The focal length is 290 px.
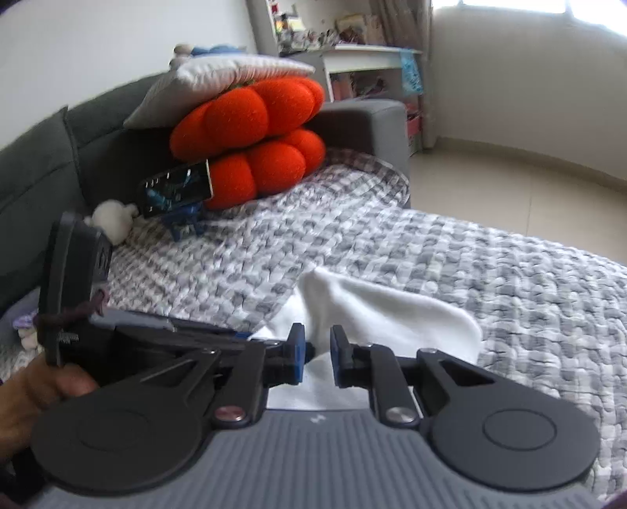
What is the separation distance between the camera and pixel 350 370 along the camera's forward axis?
0.302 ft

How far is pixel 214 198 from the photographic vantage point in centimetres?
54.2

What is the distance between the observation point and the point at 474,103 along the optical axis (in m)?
1.558

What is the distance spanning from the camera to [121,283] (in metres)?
0.452

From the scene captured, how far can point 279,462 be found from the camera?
4.3cm

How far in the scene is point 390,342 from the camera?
0.630ft

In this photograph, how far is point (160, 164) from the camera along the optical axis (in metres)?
0.722

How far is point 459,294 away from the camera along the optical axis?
0.273m

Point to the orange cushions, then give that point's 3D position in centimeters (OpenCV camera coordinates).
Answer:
[251,137], at (-12.6, -24.3, 53.4)

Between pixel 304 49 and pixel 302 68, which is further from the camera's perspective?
pixel 304 49

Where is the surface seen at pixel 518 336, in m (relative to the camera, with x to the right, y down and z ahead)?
(0.185, 0.070, 0.212)

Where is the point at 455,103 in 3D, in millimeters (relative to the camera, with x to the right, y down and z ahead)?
(978, -1088, 1651)

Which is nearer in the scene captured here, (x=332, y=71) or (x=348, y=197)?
(x=348, y=197)

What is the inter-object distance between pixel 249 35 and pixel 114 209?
1.118 m

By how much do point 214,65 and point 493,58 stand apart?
5.972 feet

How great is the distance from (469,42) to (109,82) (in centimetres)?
202.6

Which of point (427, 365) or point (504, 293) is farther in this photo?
point (504, 293)

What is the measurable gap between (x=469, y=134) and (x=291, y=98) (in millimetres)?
1754

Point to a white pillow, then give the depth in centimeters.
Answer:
[212, 78], 47.9 centimeters

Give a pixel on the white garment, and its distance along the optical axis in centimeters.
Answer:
(392, 313), 20.9 centimeters

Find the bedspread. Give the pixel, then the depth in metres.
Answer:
[470,266], 0.300 metres
